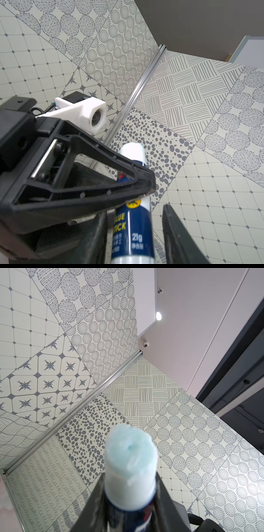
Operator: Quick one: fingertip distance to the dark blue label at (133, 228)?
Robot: approx 1.3 cm
